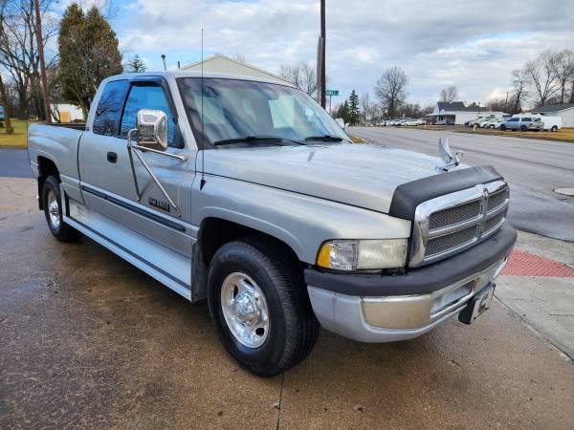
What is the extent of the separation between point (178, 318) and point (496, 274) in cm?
239

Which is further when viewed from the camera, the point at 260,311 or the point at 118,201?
the point at 118,201

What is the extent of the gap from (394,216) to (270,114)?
174 cm

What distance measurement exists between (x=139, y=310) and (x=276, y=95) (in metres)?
2.18

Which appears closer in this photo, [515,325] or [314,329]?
[314,329]

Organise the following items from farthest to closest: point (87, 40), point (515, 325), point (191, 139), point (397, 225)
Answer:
point (87, 40)
point (515, 325)
point (191, 139)
point (397, 225)

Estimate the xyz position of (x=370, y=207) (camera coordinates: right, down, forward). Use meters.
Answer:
(0.42, -0.04, 2.19)

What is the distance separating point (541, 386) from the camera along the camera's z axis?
2.78 meters

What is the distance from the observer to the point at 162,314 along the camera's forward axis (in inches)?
141

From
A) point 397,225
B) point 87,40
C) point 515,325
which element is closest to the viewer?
point 397,225

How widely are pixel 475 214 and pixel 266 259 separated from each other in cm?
127

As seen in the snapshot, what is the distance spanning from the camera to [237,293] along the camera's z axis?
9.19ft

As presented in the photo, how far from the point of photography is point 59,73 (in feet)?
96.4

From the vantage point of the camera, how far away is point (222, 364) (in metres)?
2.91

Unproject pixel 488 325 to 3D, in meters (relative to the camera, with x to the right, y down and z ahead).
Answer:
(1.65, 0.90, 3.58)

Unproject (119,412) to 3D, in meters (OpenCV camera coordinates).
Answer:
(-0.93, 1.10, 2.43)

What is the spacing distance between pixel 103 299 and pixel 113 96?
1.89 meters

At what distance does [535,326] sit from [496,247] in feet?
4.18

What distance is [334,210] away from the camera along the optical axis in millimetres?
2219

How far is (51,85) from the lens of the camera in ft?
106

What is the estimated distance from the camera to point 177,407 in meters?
2.48

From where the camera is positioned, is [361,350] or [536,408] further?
[361,350]

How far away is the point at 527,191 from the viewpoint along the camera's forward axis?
9.74m
